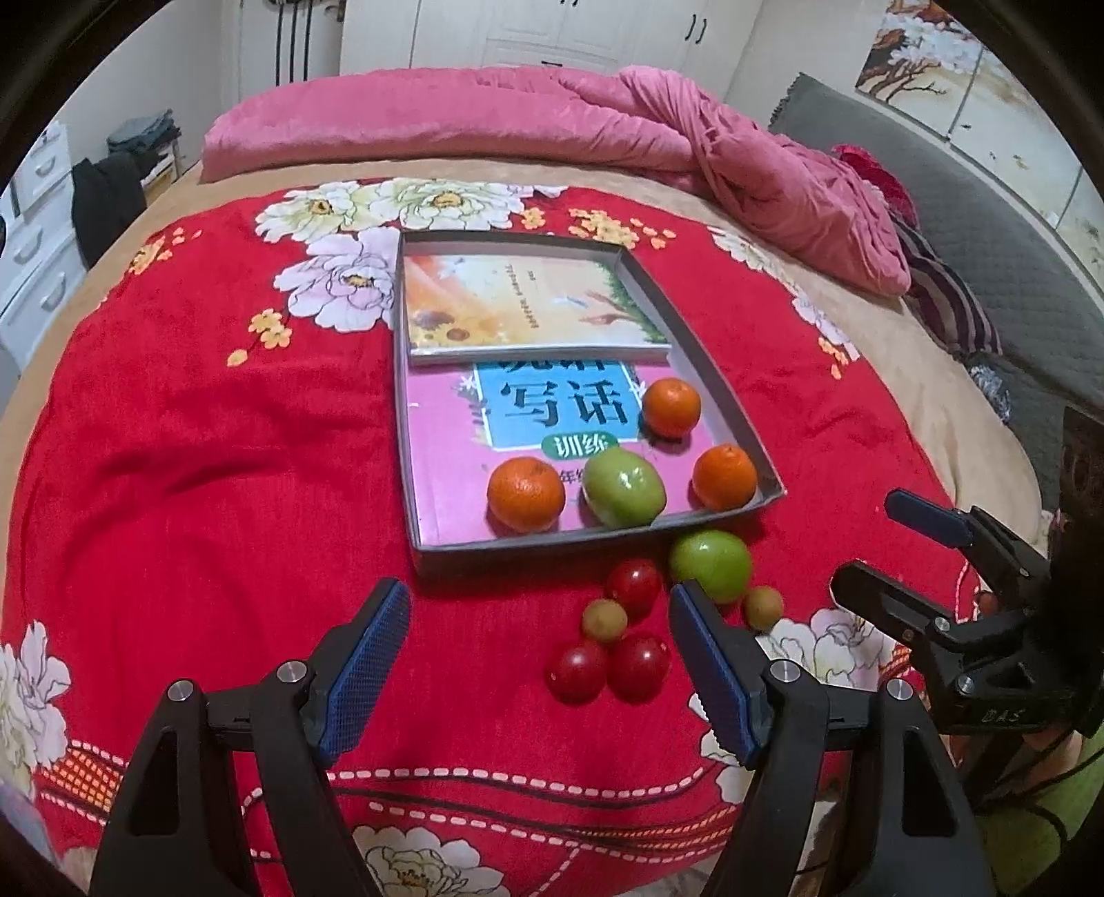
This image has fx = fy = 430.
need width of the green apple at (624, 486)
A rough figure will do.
Looks like 4 cm.

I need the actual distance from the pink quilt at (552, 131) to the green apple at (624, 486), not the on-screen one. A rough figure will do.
Best guess: 68 cm.

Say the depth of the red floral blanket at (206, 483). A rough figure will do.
20 cm, roughly.

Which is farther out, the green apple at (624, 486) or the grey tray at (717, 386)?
It would be the grey tray.

